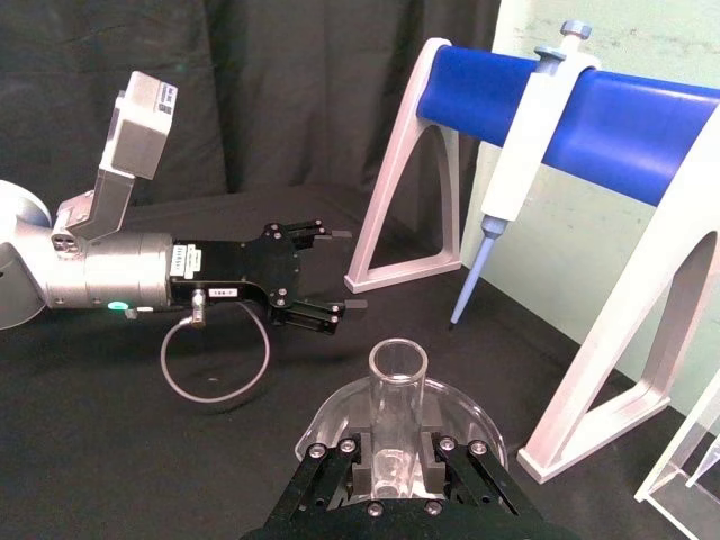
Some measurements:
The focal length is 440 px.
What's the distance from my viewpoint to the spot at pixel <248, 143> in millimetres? approx. 737 mm
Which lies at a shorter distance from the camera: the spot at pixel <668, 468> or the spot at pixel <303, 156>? the spot at pixel <668, 468>
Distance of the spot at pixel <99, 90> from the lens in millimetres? approx. 594 mm
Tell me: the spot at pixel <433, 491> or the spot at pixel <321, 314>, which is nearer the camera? the spot at pixel <433, 491>
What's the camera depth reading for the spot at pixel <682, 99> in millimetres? approx. 253 mm
